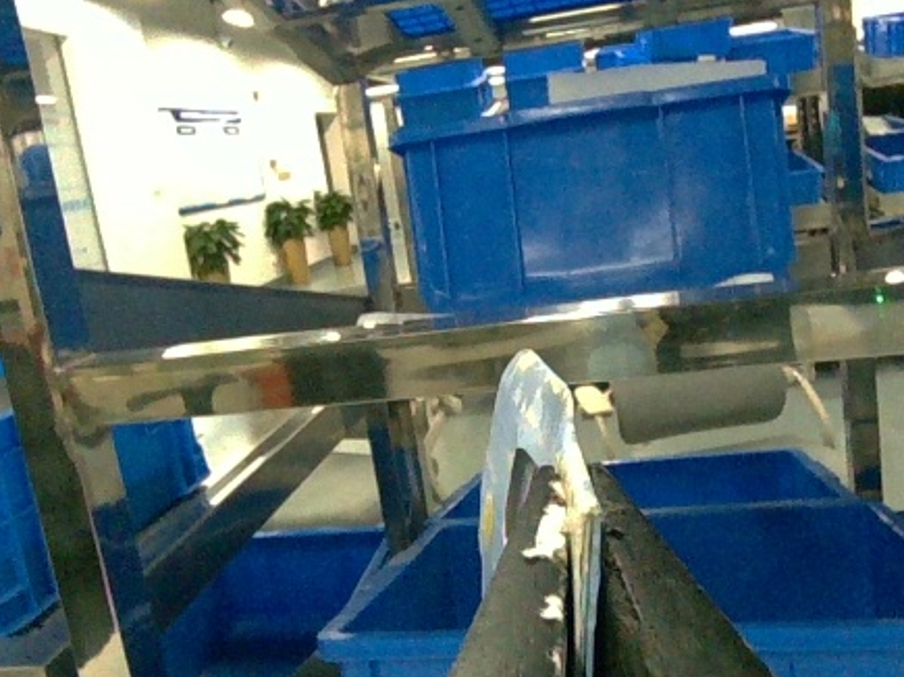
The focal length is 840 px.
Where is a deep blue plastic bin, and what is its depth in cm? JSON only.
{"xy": [587, 198], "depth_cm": 74.1}
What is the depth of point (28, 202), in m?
0.50
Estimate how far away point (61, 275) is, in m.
0.53
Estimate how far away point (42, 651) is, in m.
0.59
